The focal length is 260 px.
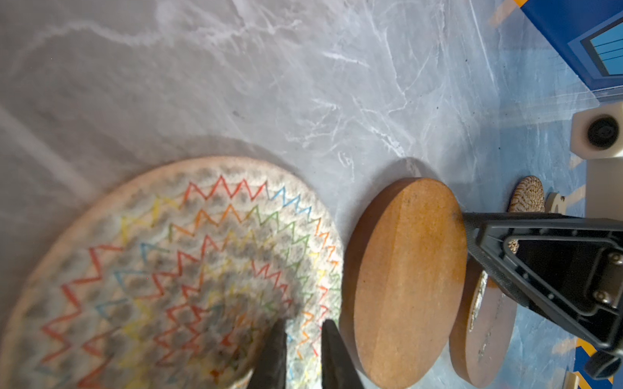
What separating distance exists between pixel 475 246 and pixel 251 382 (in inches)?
6.89

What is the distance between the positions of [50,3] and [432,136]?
17.4cm

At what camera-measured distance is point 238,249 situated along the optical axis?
8.5cm

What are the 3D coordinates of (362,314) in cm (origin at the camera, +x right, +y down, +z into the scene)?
(2.3, 5.1, 11.8)

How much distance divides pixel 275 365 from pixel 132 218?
0.176 ft

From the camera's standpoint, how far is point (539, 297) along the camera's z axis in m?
0.152

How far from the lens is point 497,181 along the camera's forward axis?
0.232m

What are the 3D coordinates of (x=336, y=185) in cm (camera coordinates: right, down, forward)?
(1.1, -0.4, 11.8)

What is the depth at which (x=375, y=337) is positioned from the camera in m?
0.125

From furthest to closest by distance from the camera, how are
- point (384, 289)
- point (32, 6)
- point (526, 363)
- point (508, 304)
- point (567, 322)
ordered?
point (526, 363)
point (508, 304)
point (567, 322)
point (384, 289)
point (32, 6)

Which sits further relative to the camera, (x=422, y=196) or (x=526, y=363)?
(x=526, y=363)

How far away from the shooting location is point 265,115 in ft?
0.310

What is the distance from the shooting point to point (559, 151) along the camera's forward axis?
1.154 ft

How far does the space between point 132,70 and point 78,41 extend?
12 millimetres

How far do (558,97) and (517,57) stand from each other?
15.6cm

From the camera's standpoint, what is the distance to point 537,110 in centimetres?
28.4

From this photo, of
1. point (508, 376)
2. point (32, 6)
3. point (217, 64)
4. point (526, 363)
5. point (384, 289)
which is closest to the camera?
point (32, 6)

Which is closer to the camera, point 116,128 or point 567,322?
point 116,128

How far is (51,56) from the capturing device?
0.197ft

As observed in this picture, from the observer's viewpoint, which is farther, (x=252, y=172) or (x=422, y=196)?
(x=422, y=196)

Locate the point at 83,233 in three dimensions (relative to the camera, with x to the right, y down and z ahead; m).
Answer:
(-0.056, 0.009, 0.062)

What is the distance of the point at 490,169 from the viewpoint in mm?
220

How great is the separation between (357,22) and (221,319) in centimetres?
12.8
